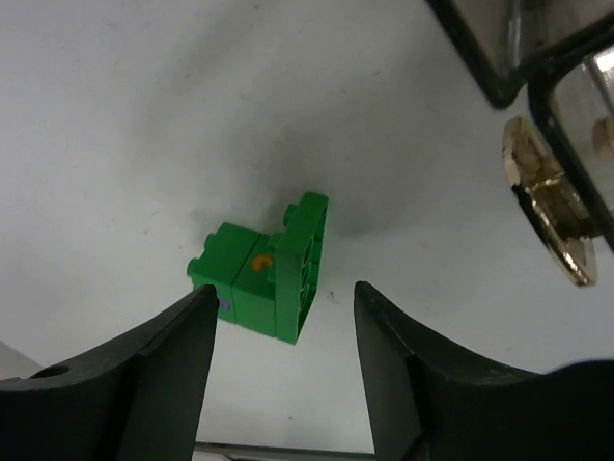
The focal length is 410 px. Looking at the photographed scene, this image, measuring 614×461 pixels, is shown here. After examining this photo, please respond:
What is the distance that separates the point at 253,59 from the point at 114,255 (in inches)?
6.85

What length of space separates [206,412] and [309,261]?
34.4 cm

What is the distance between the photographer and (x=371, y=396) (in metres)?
0.115

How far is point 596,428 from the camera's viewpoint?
3.3cm

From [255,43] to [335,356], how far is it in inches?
7.19

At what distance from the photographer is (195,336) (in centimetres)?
11.6

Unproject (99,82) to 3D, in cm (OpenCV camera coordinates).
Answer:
(-8.0, -5.7, 15.6)

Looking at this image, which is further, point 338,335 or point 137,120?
point 338,335

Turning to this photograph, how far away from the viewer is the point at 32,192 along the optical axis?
23.0 cm

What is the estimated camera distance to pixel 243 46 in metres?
0.126

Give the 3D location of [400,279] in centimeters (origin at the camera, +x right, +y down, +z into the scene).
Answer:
(4.0, 2.1, 17.8)

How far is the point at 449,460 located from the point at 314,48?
107 mm

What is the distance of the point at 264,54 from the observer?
0.413 feet

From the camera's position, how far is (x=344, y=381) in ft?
0.870

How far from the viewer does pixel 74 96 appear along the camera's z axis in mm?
166

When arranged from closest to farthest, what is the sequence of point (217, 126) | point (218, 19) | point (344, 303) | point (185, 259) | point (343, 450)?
point (218, 19), point (217, 126), point (344, 303), point (185, 259), point (343, 450)

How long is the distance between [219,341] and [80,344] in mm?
216

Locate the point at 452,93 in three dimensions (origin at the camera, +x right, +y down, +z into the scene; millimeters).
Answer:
(41, -38, 116)

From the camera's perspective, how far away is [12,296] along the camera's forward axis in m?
0.377

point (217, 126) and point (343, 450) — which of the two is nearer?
point (217, 126)

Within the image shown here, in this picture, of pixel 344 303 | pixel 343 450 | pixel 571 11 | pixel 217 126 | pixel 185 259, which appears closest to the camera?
pixel 571 11

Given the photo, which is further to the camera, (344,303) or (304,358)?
(304,358)

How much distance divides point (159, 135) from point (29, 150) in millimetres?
88
